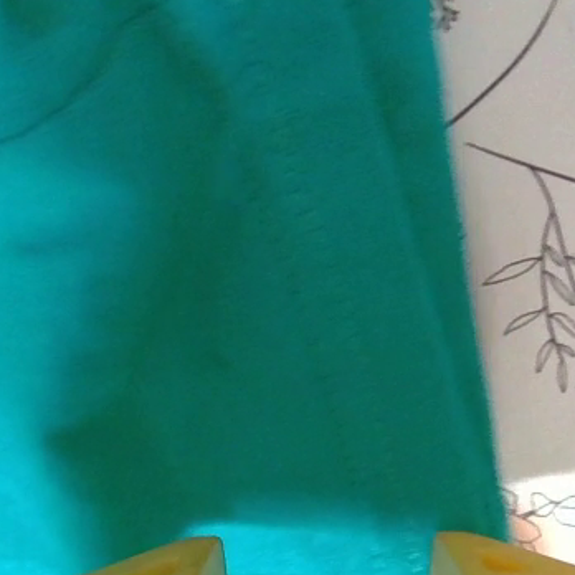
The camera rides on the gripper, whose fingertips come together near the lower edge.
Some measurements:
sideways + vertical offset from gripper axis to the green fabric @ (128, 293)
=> 3.0 centimeters to the left / 3.4 centimeters up
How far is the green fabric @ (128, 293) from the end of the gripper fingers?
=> 5.0 centimeters
